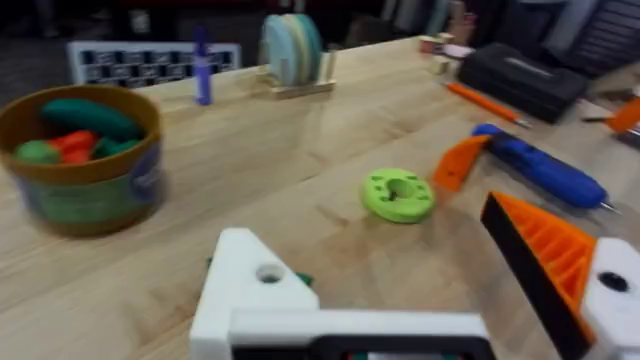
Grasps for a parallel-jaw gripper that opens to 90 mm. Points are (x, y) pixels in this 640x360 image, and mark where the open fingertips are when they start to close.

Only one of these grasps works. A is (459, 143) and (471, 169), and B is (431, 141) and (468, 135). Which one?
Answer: A

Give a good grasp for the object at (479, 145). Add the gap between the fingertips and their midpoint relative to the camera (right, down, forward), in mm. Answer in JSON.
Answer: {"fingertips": [[454, 140], [474, 170]], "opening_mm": 66, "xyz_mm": [195, -38, 485]}

